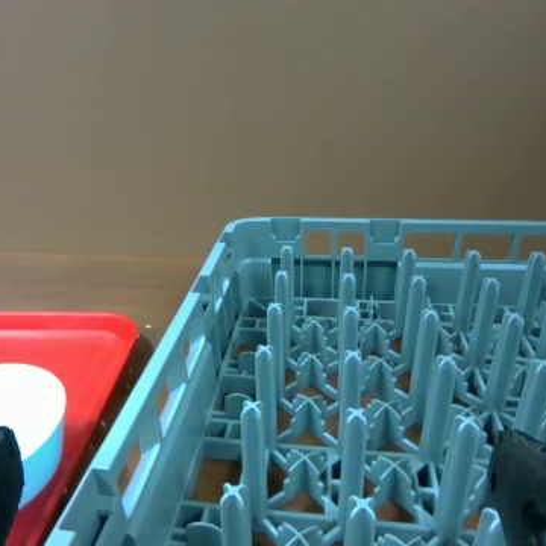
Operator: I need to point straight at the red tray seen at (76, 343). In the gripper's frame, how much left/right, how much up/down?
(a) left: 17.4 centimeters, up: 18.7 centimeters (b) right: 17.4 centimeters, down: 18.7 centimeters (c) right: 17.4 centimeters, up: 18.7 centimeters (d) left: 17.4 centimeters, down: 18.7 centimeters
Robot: d
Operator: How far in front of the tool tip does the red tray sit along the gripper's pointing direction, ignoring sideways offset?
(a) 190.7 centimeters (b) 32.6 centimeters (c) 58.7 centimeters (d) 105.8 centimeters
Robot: b
